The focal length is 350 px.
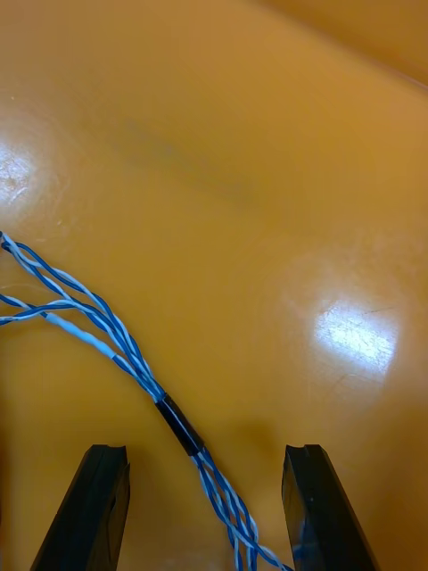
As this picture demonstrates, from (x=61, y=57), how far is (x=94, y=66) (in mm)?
10

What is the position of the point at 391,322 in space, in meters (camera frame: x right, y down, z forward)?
(0.064, 0.013, 0.121)

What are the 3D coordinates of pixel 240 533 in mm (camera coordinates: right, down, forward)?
(10, 77, 108)

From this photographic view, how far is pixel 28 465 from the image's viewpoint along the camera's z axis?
102mm

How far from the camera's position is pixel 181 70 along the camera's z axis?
115mm

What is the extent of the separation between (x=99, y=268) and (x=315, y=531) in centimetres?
8.7

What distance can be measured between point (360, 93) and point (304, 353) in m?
0.09

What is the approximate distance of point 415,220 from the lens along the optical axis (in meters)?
0.12

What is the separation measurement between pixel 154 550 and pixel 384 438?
0.270 ft

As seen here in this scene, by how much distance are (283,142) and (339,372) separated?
0.08 meters

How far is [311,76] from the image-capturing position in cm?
12.2

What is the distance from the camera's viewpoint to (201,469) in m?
0.11

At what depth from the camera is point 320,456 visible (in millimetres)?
94

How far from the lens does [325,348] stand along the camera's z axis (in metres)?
0.12

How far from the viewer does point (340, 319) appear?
0.12m

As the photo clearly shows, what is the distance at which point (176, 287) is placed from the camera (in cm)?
11.1

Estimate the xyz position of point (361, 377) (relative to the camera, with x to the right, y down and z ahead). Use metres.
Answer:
(0.052, 0.031, 0.118)

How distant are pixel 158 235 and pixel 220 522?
0.09 m
